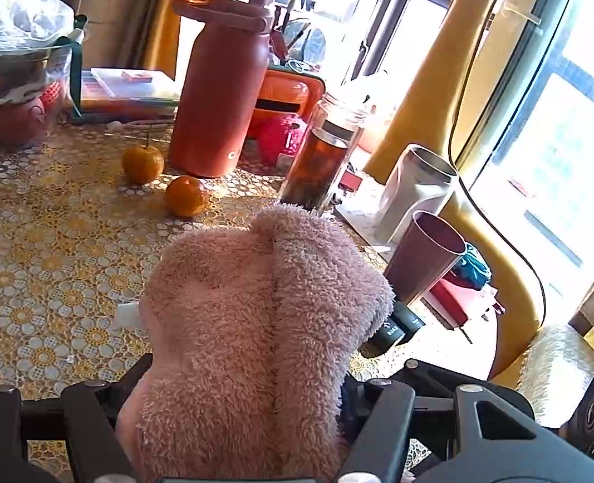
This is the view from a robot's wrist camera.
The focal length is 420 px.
> How much is the distance from the surface at [377, 440] to the surface at [39, 389]? Roughly is fine. Spell it out.
Twenty-seven centimetres.
> Locate a red flask with one point. Write "NOT_FOUND" for anything that's not in the picture.
[220, 97]
> Point to a maroon cup. Write "NOT_FOUND" for anything that's not in the picture.
[426, 253]
> Find a dark tea bottle and give the pixel. Write "NOT_FOUND" for anything that's not in the picture.
[320, 164]
> How far does the surface at [251, 1] lie from the point of view of this shot? Roughly is fine. Spell it out.
Forty-five centimetres.
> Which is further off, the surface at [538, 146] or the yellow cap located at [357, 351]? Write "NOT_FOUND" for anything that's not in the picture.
NOT_FOUND
> Locate the fluffy pink cloth pouch with one point. Write "NOT_FOUND" for anything that's not in the picture.
[265, 337]
